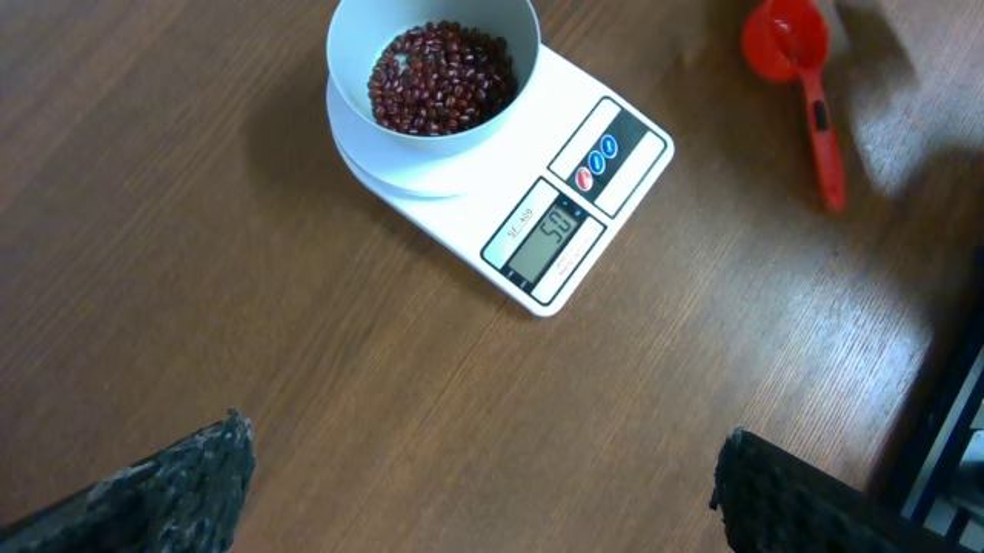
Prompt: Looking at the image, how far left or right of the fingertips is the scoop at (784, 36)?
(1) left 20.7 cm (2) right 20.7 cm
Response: (2)

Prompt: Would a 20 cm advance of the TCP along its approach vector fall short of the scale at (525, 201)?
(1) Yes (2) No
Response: (1)

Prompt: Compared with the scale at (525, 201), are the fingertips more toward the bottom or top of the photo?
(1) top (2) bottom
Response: (2)

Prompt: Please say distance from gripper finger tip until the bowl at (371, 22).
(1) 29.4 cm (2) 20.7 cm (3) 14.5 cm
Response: (1)

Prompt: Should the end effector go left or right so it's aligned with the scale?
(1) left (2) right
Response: (2)

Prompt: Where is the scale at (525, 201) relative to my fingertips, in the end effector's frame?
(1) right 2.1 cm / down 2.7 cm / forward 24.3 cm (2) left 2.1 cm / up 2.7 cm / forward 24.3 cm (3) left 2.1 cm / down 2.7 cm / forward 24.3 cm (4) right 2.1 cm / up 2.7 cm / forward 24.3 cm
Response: (1)

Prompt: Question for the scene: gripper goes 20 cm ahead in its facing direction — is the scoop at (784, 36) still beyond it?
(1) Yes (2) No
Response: (1)

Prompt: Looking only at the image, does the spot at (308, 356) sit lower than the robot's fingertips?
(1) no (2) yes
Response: (1)

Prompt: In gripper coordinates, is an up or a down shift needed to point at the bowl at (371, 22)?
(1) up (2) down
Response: (1)

